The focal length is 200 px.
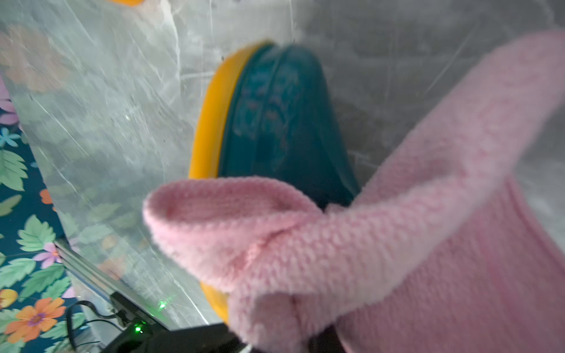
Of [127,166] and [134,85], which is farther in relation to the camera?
[127,166]

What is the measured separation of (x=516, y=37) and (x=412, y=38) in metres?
0.039

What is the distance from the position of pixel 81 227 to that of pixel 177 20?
1.336ft

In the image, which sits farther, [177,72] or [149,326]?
[149,326]

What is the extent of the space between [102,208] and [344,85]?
0.370 meters

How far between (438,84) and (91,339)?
0.756 metres

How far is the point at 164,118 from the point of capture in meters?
0.180

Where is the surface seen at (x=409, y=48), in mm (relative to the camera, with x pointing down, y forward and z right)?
(-56, 97, 58)

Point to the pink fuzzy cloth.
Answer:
(382, 244)

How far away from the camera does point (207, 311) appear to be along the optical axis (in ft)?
0.834

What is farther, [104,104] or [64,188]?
[64,188]

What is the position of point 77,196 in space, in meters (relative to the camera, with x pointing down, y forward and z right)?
(0.036, 0.318, -0.343)

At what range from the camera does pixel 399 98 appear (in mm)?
104

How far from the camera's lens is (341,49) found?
0.108m

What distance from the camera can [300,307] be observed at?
68 mm

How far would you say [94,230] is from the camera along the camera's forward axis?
13.04 inches

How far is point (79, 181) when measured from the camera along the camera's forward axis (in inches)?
11.69

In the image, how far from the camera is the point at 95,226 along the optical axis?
0.326m
